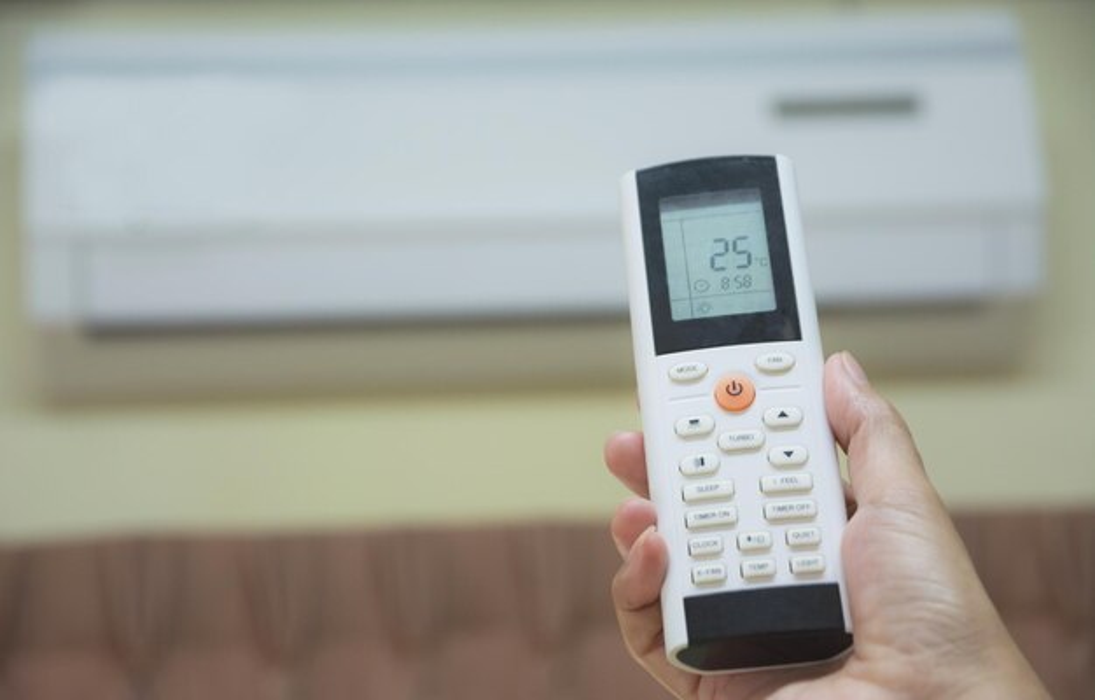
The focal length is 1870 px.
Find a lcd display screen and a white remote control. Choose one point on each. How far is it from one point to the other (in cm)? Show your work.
Lcd display screen: pixel (716, 254), depth ≈ 56.2 cm
White remote control: pixel (735, 415), depth ≈ 54.2 cm
Gap across the image ≈ 4.8 cm
Depth gap = 56.2 - 54.2 = 2.0 cm
Distance = sqrt(gap across the image^2 + depth gap^2) = sqrt(4.8^2 + 2.0^2) = 5.2 cm
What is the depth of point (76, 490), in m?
0.808
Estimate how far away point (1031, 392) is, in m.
0.824
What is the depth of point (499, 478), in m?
0.809
